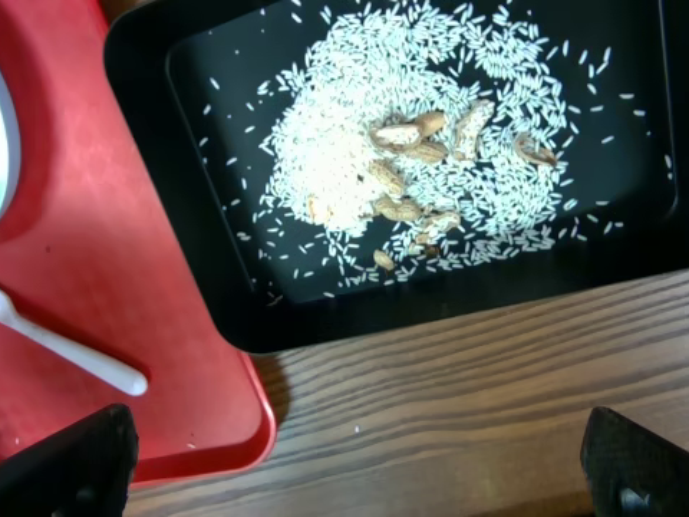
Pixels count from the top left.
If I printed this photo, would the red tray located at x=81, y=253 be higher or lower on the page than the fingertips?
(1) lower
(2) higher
(2) higher
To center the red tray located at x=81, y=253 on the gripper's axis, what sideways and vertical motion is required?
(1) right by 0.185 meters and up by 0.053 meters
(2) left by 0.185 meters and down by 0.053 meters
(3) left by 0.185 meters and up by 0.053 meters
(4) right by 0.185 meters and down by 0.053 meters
(2) left by 0.185 meters and down by 0.053 meters
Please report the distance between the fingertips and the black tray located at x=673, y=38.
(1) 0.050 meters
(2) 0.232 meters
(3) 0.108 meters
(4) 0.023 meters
(2) 0.232 meters
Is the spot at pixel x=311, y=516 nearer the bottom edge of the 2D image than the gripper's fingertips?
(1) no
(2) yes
(2) yes
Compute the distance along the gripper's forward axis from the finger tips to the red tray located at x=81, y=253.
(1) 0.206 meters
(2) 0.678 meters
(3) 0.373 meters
(1) 0.206 meters
